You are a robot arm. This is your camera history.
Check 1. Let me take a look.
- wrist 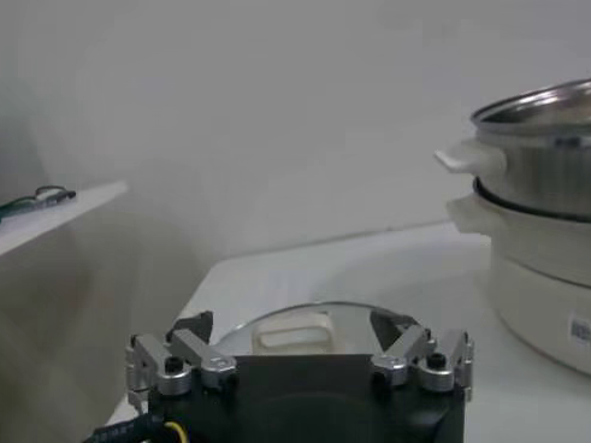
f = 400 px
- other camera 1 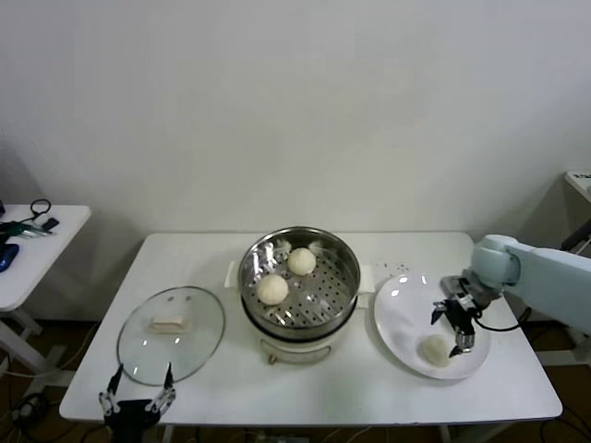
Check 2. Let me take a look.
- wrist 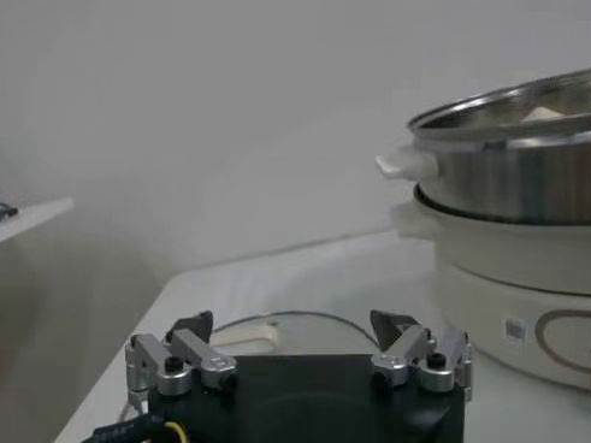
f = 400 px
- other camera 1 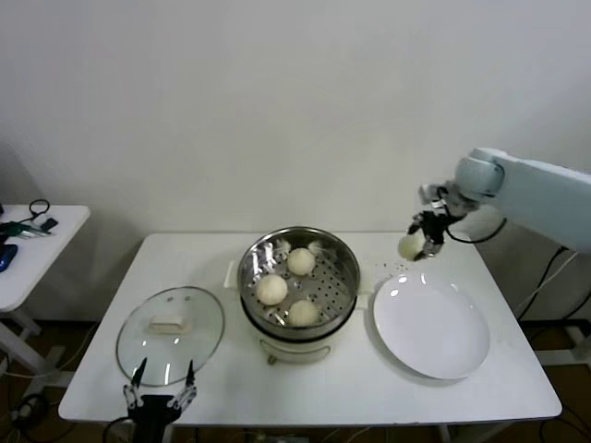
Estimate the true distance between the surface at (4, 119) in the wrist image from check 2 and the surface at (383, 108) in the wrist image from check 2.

They're about 69.0 centimeters apart.

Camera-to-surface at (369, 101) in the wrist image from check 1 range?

68.8 centimeters or so.

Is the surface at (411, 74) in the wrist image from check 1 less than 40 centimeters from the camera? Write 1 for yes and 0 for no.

0

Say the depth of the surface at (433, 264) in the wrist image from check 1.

Depth: 59.2 centimeters.

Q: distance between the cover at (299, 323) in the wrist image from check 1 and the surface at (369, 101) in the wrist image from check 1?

That's roughly 44.0 centimeters.

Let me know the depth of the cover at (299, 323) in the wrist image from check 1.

It's roughly 39.8 centimeters from the lens.

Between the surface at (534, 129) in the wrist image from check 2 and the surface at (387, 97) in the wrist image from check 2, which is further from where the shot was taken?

The surface at (387, 97) in the wrist image from check 2 sits farther back.

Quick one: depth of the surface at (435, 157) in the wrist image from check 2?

It's about 34.8 centimeters away.

